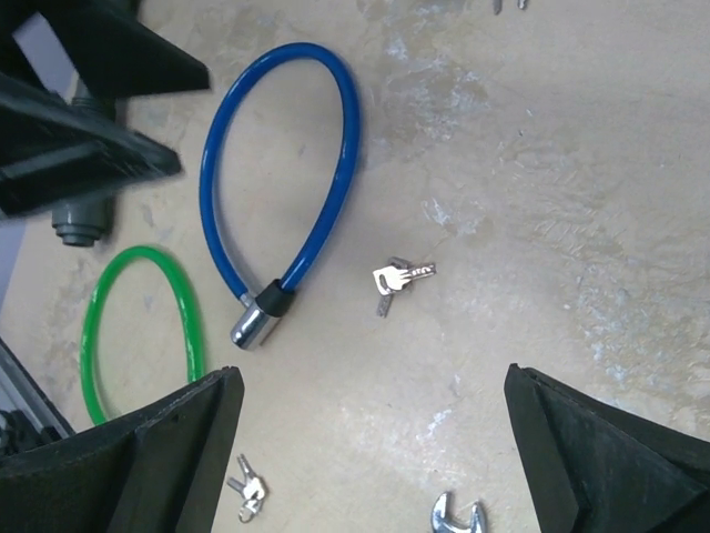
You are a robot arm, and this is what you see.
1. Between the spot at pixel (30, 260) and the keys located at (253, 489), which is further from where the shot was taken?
I think the spot at pixel (30, 260).
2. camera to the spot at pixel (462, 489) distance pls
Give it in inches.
Somewhere near 11.2in.
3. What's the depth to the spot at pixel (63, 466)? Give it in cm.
Maybe 6.9cm.
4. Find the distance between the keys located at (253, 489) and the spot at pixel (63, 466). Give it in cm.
approx 34.8cm
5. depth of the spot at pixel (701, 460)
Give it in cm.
It's 6.5cm away.
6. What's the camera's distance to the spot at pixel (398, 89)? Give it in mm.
Maybe 352mm.
